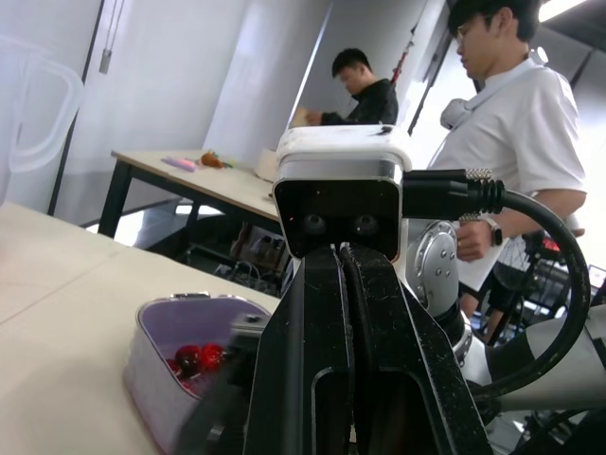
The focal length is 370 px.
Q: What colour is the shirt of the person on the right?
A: The shirt is white.
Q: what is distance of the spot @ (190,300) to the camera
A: 40.5 cm
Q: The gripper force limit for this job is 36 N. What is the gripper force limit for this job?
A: The gripper force limit is 36 N.
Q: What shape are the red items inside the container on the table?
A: Small and round
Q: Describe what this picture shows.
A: A black robot gripper is in front of a table with a small container of red items, while two people stand in the room behind it.
